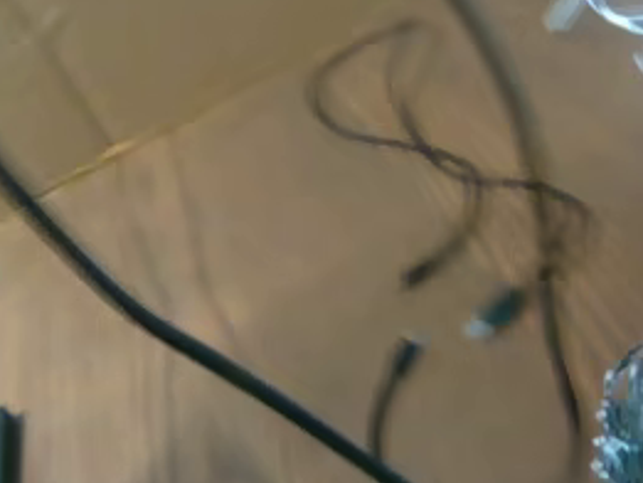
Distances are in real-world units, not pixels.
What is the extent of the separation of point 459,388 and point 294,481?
0.117 m

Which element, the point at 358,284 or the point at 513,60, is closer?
the point at 358,284

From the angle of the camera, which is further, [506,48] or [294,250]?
[506,48]

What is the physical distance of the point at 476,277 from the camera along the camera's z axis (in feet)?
1.902

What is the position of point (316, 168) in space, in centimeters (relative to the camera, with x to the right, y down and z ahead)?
(-0.6, -6.8, 75.2)

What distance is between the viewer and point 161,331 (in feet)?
2.204

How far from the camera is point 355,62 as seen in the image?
0.867 metres

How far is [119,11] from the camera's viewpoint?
851mm

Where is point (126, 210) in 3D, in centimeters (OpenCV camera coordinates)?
(-20.9, -3.3, 84.0)

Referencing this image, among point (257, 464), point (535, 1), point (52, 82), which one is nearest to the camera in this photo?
point (257, 464)

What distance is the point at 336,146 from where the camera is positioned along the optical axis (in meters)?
0.767

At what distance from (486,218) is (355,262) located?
10.2 centimetres

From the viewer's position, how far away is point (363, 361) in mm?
564

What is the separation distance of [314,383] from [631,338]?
0.198 metres

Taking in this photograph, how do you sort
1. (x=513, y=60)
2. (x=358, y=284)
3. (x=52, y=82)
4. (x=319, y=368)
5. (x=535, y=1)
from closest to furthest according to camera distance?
(x=319, y=368), (x=358, y=284), (x=513, y=60), (x=535, y=1), (x=52, y=82)

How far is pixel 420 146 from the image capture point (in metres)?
0.713

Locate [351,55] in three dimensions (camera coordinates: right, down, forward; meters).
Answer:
(0.031, -0.205, 0.883)

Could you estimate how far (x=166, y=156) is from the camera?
2.926 ft

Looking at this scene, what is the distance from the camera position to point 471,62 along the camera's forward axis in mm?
776

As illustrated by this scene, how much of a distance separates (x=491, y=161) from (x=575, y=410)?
240 millimetres

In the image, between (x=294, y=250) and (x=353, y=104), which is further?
(x=353, y=104)

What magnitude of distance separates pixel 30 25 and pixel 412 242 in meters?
0.496

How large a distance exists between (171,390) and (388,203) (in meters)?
0.231
